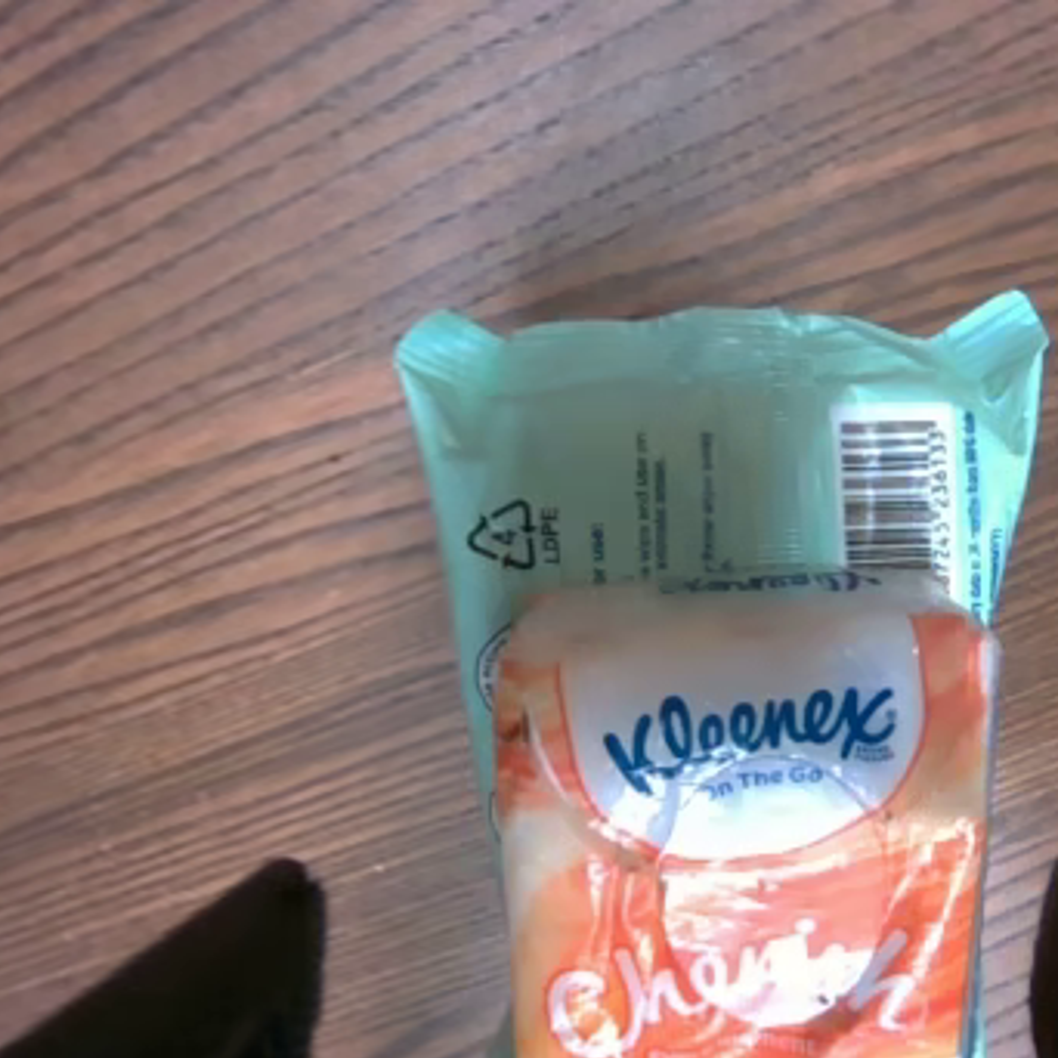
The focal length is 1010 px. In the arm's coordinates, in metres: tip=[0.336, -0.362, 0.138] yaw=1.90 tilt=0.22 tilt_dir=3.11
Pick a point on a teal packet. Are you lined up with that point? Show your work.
Teal packet: at (716, 450)
Spot straight below the gripper: (644, 855)
Error right in the image ≈ 0.010 m
Error up in the image ≈ 0.039 m
Image right, in the arm's axes = (cos(yaw), sin(yaw)) = (cos(1.90), sin(1.90)) = (-0.323, 0.946)
Image up, in the arm's axes = (-sin(yaw), cos(yaw)) = (-0.946, -0.323)
Move = error right * image right + error up * image up = 0.010 * (-0.323, 0.946) + 0.039 * (-0.946, -0.323) = (-0.040, -0.003) m
Goal = tip + move = (0.336, -0.362) + (-0.040, -0.003) = (0.296, -0.365) m
Length of the move = sqrt((-0.040)^2 + (-0.003)^2) = 0.040 m
Lined up (within 0.02 m)? 0.040 >= 0.02, so no
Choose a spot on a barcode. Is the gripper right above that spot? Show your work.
Barcode: at (895, 450)
Spot straight below the gripper: (644, 855)
Error right in the image ≈ 0.033 m
Error up in the image ≈ 0.038 m
Image right, in the arm's axes = (cos(yaw), sin(yaw)) = (cos(1.90), sin(1.90)) = (-0.323, 0.946)
Image up, in the arm's axes = (-sin(yaw), cos(yaw)) = (-0.946, -0.323)
Move = error right * image right + error up * image up = 0.033 * (-0.323, 0.946) + 0.038 * (-0.946, -0.323) = (-0.047, 0.019) m
Goal = tip + move = (0.336, -0.362) + (-0.047, 0.019) = (0.289, -0.343) m
Length of the move = sqrt((-0.047)^2 + 0.019^2) = 0.051 m
Lined up (within 0.02 m)? 0.051 >= 0.02, so no
